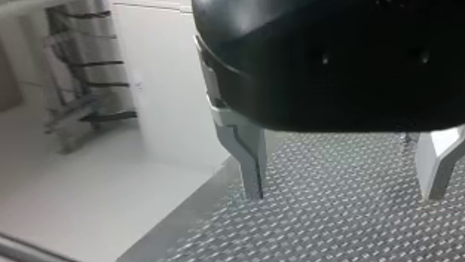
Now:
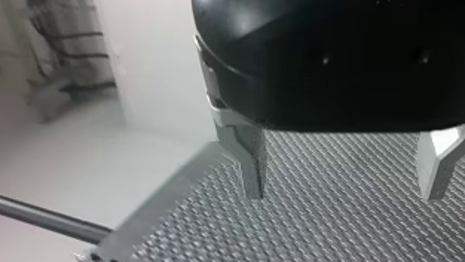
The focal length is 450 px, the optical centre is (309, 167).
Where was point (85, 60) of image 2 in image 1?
[107, 89]
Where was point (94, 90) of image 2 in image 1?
[116, 119]
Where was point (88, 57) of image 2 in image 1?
[110, 86]
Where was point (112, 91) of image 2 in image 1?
[133, 121]
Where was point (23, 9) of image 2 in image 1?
[44, 37]
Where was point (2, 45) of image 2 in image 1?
[26, 75]
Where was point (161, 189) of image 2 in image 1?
[163, 224]
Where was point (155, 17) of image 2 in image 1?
[176, 43]
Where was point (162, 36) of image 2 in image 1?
[183, 63]
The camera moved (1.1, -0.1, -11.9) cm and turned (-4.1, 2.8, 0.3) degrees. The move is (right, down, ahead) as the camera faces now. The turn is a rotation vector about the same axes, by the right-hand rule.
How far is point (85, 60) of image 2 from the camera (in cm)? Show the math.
Same point in image 1: (107, 89)
Lens distortion: small
Without the rotation = (107, 89) rotated by (4.1, -2.8, -0.3) degrees = (76, 54)
Disparity in x = 76 - 85 = -9 px, too small to triangulate
Depth by eye ~ 234.4 cm
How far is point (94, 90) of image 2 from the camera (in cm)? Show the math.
Same point in image 1: (116, 119)
Lens distortion: small
Without the rotation = (116, 119) rotated by (4.1, -2.8, -0.3) degrees = (87, 86)
Disparity in x = 87 - 94 = -7 px, too small to triangulate
Depth by eye ~ 246.7 cm
